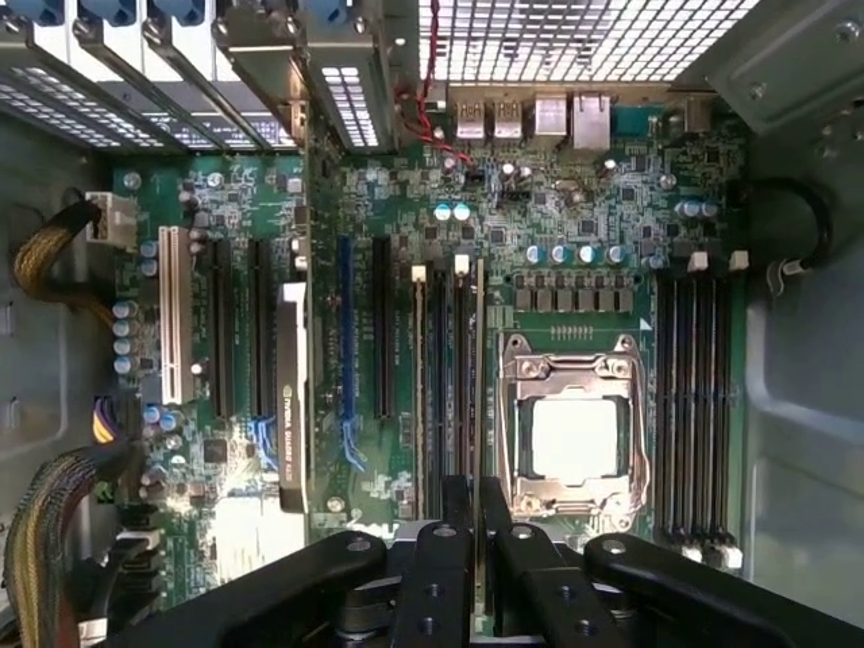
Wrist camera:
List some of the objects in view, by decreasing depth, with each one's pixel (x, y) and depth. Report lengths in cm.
1. green computer motherboard: [566, 328], 27.0 cm
2. black cable: [123, 550], 25.4 cm
3. metal expansion slot cover: [173, 242], 25.2 cm
4. black cable: [822, 215], 21.7 cm
5. black braided cable bundle: [34, 564], 18.8 cm

